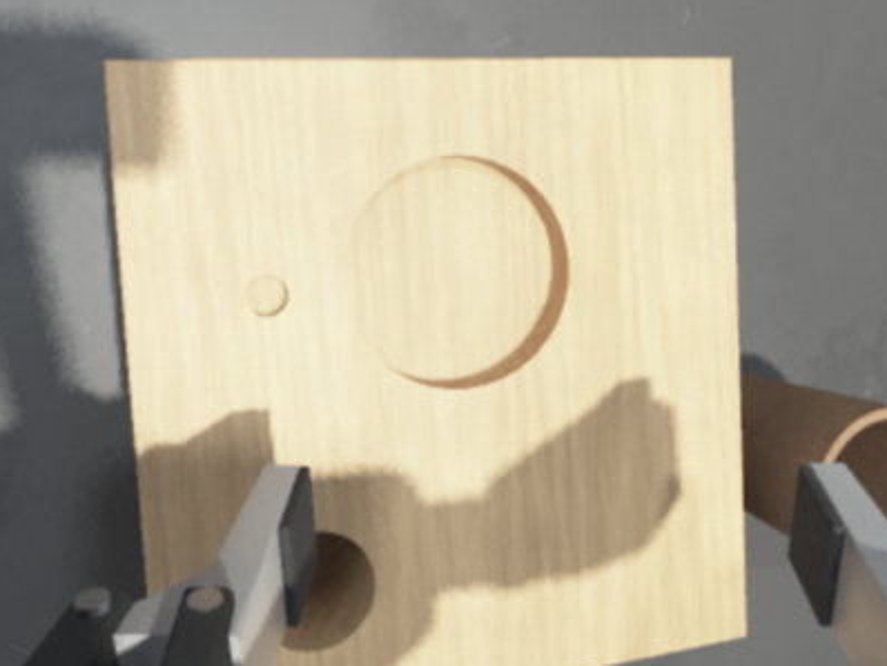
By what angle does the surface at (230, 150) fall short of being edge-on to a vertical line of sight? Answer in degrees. 90 degrees
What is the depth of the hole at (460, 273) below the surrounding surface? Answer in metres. 0.011 metres
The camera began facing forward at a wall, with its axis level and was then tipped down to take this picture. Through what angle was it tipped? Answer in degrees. 73 degrees
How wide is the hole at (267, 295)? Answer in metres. 0.009 metres
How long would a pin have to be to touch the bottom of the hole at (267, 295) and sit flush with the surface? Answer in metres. 0.005 metres
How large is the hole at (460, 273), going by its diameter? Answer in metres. 0.053 metres
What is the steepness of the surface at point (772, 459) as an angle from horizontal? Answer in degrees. 88 degrees
